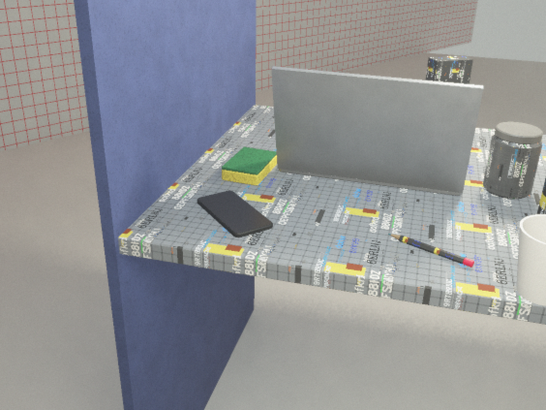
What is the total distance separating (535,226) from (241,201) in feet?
1.53

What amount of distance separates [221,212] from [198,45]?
0.35m

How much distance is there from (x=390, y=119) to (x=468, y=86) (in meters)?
0.14

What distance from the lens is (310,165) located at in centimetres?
112.2

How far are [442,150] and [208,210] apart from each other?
41.5 cm

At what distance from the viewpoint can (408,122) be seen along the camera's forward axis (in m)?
1.00

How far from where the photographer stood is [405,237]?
913mm

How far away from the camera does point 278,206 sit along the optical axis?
3.349 ft

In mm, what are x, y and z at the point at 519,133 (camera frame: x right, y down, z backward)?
(428, -125, -1023)

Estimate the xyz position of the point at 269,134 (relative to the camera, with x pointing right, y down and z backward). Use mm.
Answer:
(-8, -160, -1343)

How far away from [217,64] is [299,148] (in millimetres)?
282

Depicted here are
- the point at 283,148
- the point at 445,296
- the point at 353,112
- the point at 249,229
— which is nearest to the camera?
the point at 445,296

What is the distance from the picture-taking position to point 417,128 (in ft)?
3.30

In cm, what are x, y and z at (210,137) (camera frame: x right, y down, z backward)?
(-13.2, -14.3, -125.5)

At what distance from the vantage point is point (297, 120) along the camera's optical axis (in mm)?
1064

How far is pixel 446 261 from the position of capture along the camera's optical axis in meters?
0.87

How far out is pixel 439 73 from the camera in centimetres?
123.3

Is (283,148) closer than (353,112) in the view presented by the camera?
No

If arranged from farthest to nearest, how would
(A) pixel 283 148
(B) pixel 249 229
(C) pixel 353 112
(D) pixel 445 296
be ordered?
(A) pixel 283 148 → (C) pixel 353 112 → (B) pixel 249 229 → (D) pixel 445 296

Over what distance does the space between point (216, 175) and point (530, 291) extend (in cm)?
59.5

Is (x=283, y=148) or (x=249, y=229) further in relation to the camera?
(x=283, y=148)

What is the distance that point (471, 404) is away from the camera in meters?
1.50
